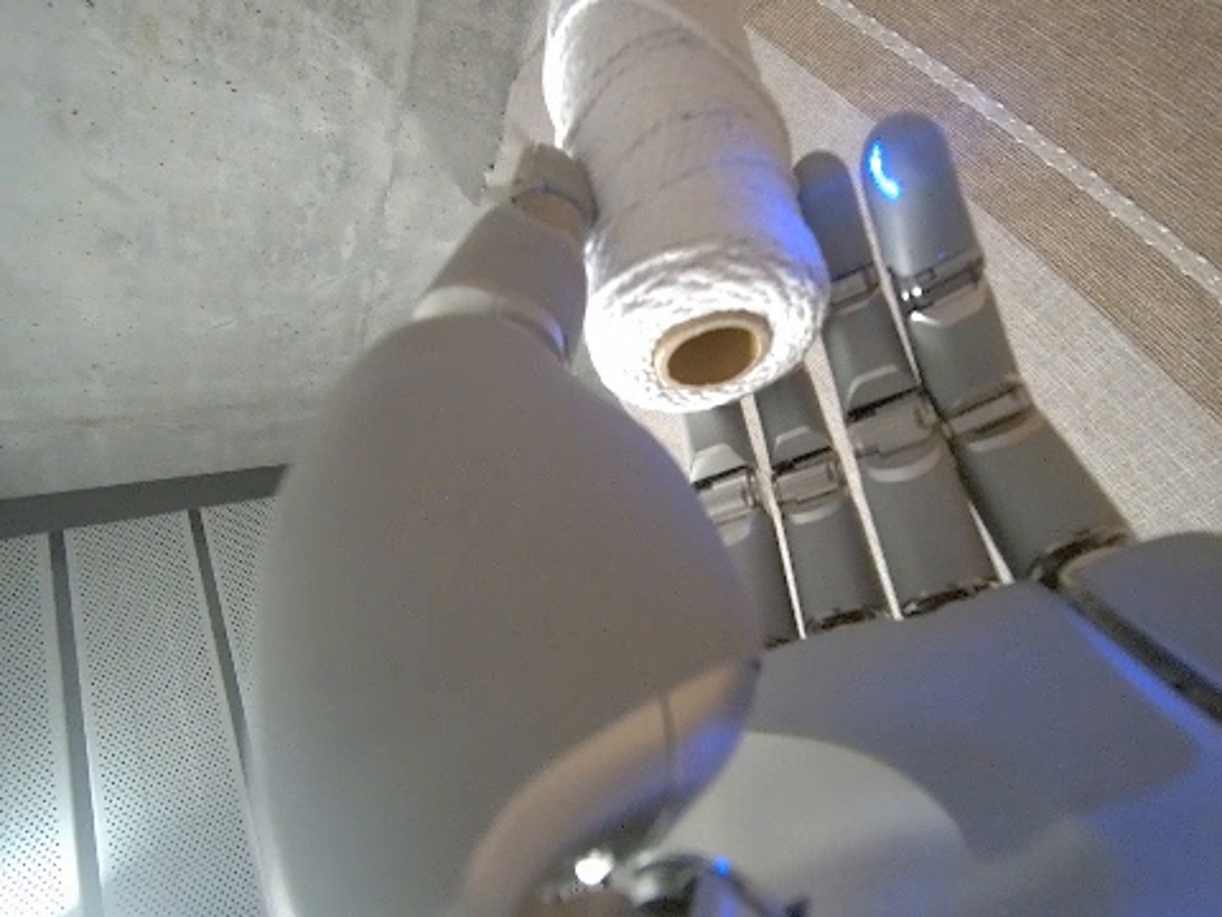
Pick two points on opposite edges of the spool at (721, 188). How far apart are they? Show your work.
True size ~ 4.0 cm
Edge pixels: (600, 210), (793, 176)
Apparent size = sqrt((793 - 600)**2 + (210 - 176)**2) = 196 px
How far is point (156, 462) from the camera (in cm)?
106.7
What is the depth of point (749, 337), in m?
0.12
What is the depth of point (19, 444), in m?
0.93
